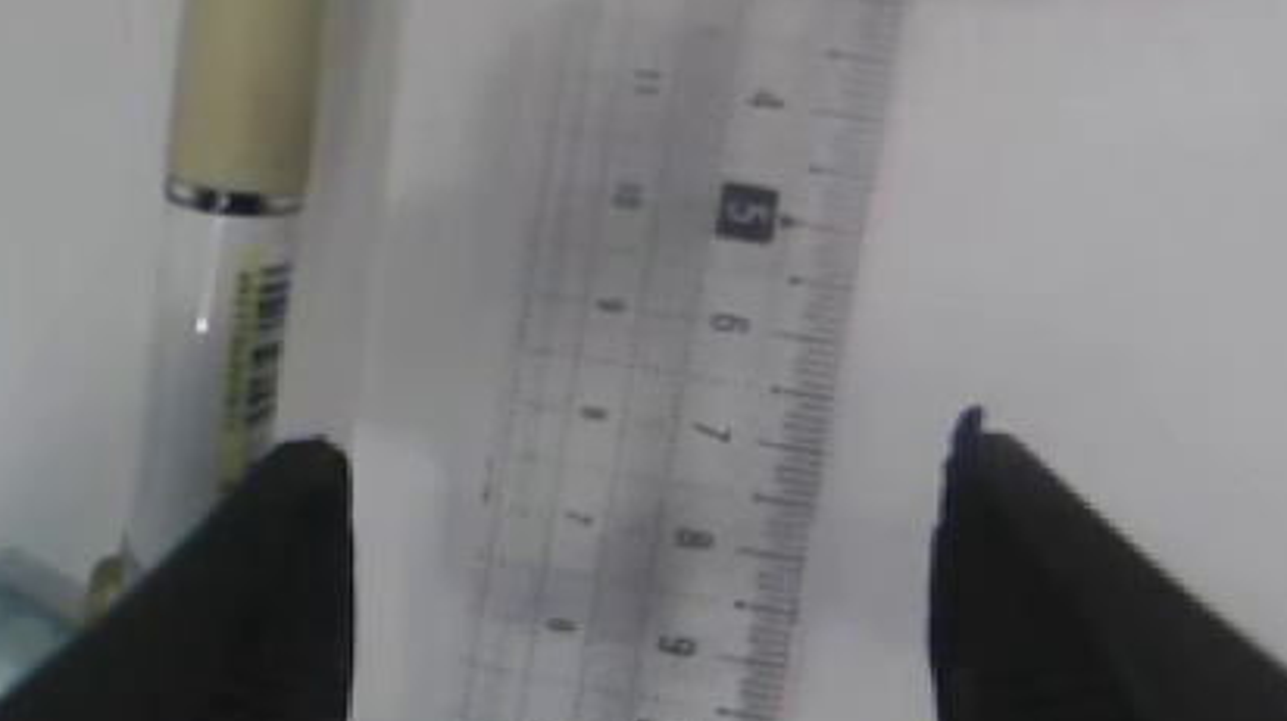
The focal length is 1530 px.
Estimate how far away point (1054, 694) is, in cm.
9.2
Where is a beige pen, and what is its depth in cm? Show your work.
Pixel: (251, 35)
Opposite edges: (183, 40), (320, 55)
Span in the image = sqrt((320 - 183)**2 + (55 - 40)**2) = 138 px
Real span ~ 1.1 cm
Distance = focal length * real span / span in the image = 1530 * 1.1 / 138 = 12.2 cm
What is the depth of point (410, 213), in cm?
14.5
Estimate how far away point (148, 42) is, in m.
0.145
